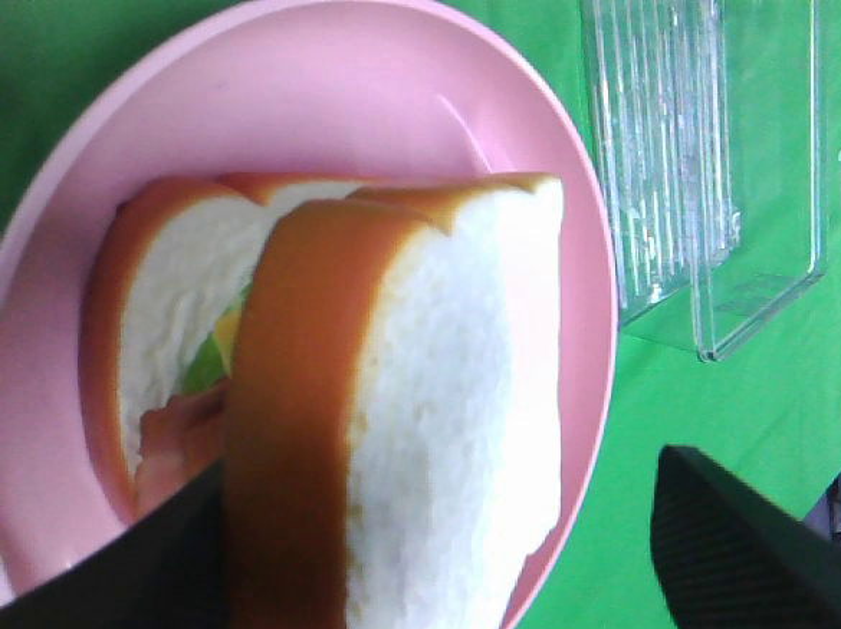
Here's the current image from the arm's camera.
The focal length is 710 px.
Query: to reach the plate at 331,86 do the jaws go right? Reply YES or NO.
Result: NO
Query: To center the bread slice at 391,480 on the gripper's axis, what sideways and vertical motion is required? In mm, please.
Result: 9 mm left; 15 mm up
